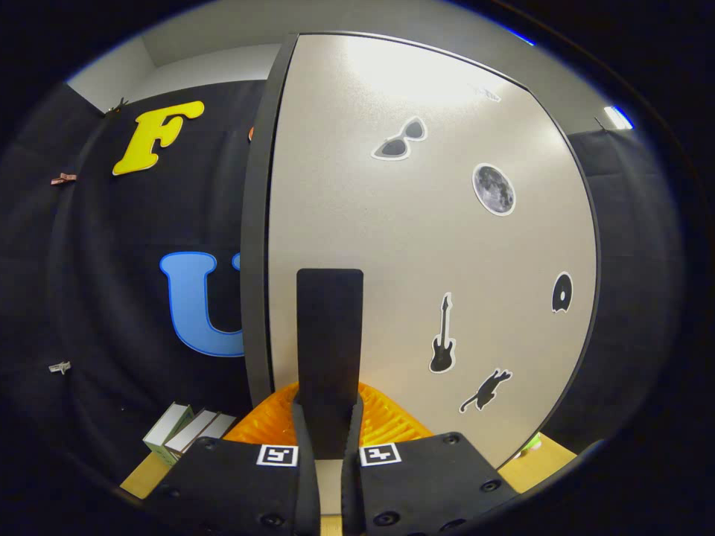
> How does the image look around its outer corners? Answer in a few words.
Dark, with heavy vignetting
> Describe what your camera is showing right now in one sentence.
A gripper is up close to a pale panel with a dark edge, decorated with stickers such as a guitar, a cat and a moon, with dark fabric and big colourful letters behind it.
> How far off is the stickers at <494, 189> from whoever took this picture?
0.149m
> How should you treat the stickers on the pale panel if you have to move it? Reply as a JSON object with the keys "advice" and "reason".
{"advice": "Avoid scraping the gripper across the stickers", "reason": "Their edges could peel or tear"}
